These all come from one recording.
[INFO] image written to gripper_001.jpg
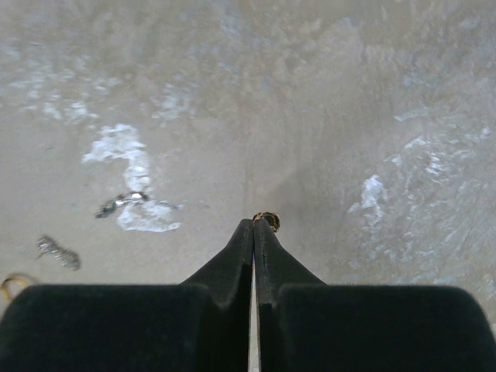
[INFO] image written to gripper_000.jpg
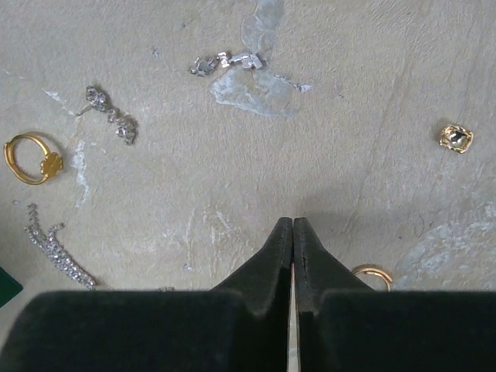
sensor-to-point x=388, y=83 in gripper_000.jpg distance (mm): 137
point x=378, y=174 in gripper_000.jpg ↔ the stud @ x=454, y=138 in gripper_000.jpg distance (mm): 32
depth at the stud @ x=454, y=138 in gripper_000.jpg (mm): 137
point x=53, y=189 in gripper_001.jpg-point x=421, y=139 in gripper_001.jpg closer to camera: point x=421, y=139 in gripper_001.jpg
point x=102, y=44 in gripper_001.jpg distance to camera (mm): 153
